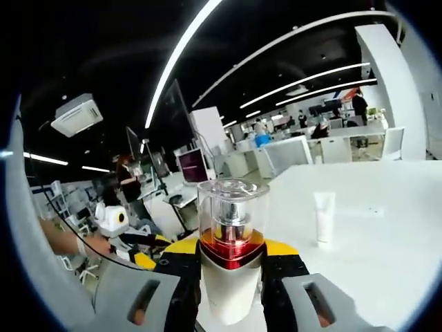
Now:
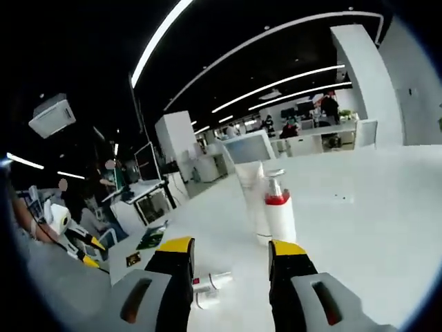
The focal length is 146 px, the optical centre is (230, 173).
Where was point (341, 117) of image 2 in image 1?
[368, 117]
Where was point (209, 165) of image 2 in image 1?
[240, 161]
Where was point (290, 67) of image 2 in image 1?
[317, 64]
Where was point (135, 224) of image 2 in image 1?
[172, 222]
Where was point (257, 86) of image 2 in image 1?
[285, 83]
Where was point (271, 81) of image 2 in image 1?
[298, 78]
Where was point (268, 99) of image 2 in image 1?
[295, 95]
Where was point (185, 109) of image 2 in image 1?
[213, 105]
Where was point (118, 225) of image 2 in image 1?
[151, 221]
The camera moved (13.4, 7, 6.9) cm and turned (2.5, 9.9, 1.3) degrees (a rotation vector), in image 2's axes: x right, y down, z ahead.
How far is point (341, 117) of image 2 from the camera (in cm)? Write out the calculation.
Match in image 1: (368, 117)
Lens distortion: too large to triangulate
Depth ≈ 353.5 cm
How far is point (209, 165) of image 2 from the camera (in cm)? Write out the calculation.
Match in image 1: (240, 161)
Lens distortion: small
Corrected for the turn = (240, 161) rotated by (-2.5, -9.9, -1.3) degrees = (215, 167)
Parallax in x = 215 - 209 = 6 px, too small to triangulate
Depth ≈ 389.2 cm
